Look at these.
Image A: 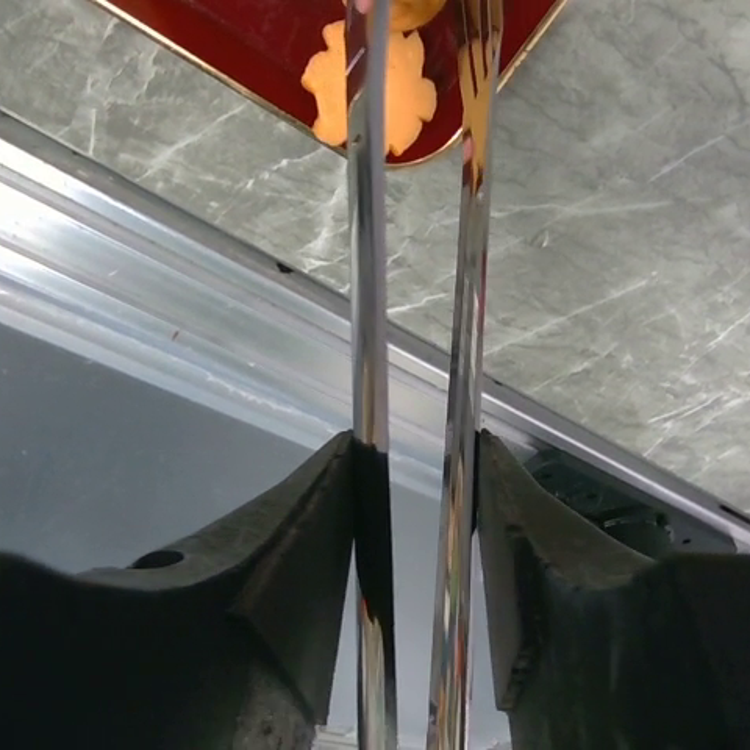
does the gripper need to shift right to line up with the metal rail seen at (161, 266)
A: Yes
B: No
B
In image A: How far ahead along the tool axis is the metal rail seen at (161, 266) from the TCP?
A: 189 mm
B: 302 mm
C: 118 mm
C
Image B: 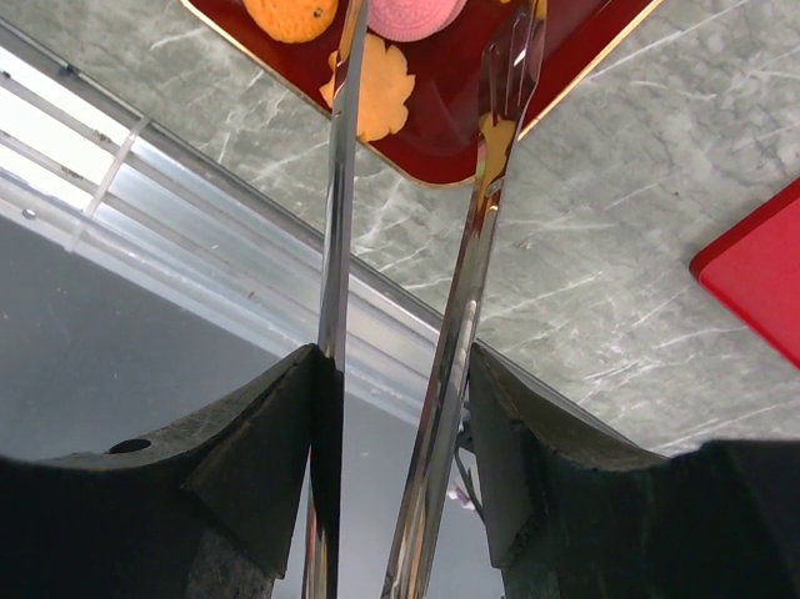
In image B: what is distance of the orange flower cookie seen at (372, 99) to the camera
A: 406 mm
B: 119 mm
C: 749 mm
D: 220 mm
D
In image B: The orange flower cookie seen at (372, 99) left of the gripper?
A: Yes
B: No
A
